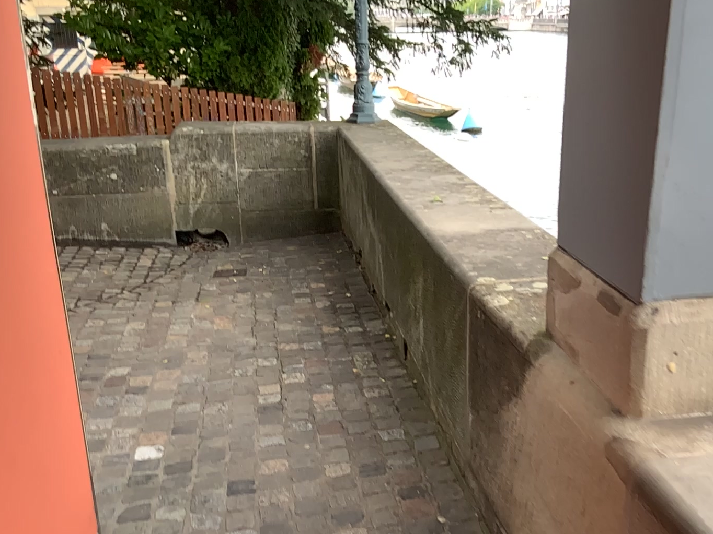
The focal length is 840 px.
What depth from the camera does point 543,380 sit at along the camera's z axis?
1848 millimetres

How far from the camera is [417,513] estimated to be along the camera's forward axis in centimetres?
246

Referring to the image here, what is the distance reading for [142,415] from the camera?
10.6 ft

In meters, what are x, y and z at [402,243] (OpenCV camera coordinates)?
(0.19, -0.10, 3.55)

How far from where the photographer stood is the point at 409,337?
137 inches

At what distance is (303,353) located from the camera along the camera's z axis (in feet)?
12.6

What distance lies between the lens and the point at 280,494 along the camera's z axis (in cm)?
261

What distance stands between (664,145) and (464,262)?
1.22 metres

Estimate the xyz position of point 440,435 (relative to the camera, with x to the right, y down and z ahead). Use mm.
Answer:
(296, 590, 2899)

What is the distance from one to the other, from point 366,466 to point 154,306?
227 centimetres

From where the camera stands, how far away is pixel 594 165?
160 cm

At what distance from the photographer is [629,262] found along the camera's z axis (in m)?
1.52

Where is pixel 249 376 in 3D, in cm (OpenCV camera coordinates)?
(-46, 47, 358)

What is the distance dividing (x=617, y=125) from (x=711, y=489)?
660mm

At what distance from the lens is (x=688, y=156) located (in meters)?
1.40

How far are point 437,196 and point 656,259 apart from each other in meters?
2.15
